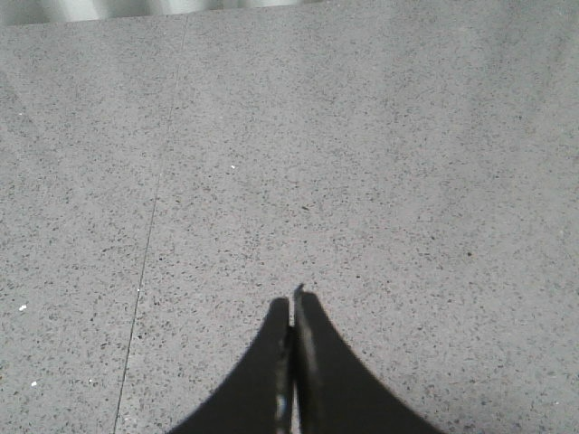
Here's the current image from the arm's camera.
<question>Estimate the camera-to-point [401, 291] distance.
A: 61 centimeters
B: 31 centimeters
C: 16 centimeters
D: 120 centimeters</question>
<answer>B: 31 centimeters</answer>
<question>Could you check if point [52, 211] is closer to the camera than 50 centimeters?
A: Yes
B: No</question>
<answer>A: Yes</answer>
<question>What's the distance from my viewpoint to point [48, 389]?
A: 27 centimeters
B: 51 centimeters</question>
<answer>A: 27 centimeters</answer>
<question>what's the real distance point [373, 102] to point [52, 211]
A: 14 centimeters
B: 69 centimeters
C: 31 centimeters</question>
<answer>C: 31 centimeters</answer>
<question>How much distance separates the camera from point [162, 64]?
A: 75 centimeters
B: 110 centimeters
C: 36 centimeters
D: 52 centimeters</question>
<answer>D: 52 centimeters</answer>
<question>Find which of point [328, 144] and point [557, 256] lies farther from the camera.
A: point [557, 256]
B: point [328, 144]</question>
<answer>B: point [328, 144]</answer>
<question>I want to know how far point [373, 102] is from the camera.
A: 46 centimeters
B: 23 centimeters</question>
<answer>A: 46 centimeters</answer>
